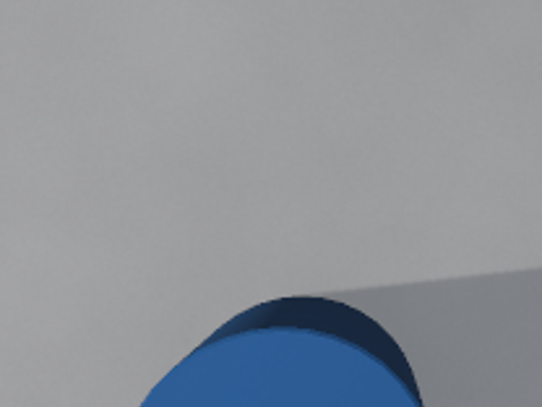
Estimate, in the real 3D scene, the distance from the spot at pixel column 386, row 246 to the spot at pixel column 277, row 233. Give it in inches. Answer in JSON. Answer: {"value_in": 0.8}
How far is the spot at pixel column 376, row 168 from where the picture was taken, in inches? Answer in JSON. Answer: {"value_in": 5.4}
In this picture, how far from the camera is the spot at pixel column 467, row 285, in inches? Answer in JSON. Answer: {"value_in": 5.3}
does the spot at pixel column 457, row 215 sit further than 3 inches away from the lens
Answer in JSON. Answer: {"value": true}
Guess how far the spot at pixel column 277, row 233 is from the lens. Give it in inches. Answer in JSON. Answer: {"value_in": 5.5}
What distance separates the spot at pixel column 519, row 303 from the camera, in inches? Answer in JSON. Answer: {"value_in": 5.3}
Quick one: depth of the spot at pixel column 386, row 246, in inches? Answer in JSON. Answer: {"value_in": 5.4}
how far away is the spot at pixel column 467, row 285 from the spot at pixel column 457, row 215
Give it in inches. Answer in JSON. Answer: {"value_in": 0.5}
